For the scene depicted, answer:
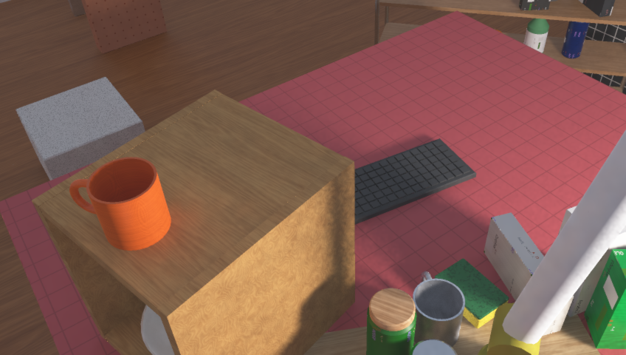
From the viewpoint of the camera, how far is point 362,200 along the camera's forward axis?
3.807 ft

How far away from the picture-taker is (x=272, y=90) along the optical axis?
148.8cm

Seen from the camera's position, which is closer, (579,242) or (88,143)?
(579,242)

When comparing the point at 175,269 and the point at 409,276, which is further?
the point at 409,276

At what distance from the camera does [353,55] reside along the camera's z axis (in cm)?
159.1

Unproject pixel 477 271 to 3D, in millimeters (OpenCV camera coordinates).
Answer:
(278, 157, 1003)

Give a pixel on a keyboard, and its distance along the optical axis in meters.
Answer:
(407,178), 1.201 meters

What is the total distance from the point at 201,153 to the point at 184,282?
223 millimetres

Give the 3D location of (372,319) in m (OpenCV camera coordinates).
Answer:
(0.081, 0.193, 0.815)

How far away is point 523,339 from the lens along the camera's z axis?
779mm

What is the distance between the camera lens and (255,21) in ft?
10.157

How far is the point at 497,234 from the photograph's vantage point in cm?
100.2

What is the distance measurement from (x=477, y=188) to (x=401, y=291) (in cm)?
43.7

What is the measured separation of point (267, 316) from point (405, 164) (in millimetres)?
548

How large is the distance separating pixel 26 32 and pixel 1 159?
1.081 metres

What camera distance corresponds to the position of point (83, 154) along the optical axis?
2004 mm

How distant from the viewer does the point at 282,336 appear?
0.854 meters

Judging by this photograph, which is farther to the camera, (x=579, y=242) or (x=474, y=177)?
(x=474, y=177)
